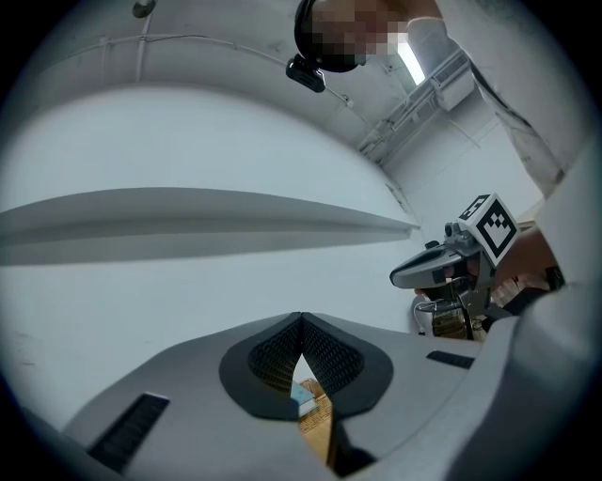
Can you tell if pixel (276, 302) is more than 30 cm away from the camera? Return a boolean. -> True
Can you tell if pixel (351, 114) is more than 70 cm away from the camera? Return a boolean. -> True
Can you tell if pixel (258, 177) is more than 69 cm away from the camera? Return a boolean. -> False
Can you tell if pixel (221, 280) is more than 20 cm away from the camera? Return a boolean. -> True
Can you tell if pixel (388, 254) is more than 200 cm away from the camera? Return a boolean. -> False
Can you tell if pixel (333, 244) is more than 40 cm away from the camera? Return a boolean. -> True
